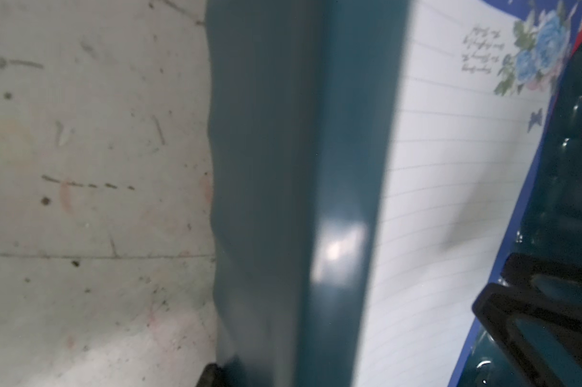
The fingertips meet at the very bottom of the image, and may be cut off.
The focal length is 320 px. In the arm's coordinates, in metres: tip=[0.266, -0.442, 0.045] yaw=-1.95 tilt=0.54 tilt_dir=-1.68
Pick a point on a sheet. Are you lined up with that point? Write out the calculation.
Sheet: pixel (447, 192)
Going straight down, the gripper lands at: (217, 325)
Offset right in the image ≈ 0.086 m
Offset up in the image ≈ 0.041 m
Image right, in the arm's axes = (cos(yaw), sin(yaw)) = (cos(-1.95), sin(-1.95)) = (-0.370, -0.929)
Image up, in the arm's axes = (-sin(yaw), cos(yaw)) = (0.929, -0.370)
Move = offset right * image right + offset up * image up = 0.086 * (-0.370, -0.929) + 0.041 * (0.929, -0.370) = (0.006, -0.095) m
Target = tip + move = (0.266, -0.442) + (0.006, -0.095) = (0.272, -0.537) m
Distance to move = sqrt(0.006^2 + (-0.095)^2) = 0.095 m
Lined up (within 0.02 m)? 0.095 >= 0.02, so no
